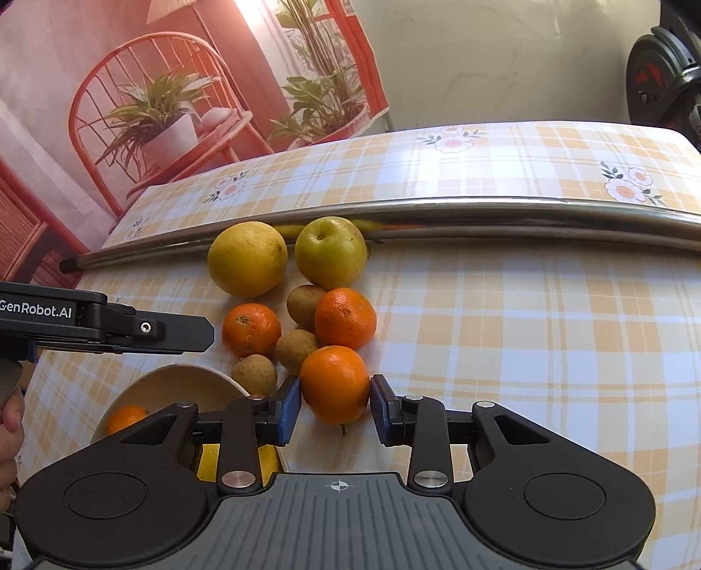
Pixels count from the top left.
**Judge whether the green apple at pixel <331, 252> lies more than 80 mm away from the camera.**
yep

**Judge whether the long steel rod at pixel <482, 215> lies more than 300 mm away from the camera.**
nope

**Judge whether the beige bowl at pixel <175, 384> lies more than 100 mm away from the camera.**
yep

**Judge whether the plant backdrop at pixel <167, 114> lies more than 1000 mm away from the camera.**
nope

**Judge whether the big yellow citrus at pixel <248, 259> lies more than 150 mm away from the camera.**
yep

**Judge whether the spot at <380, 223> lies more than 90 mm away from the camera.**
yep

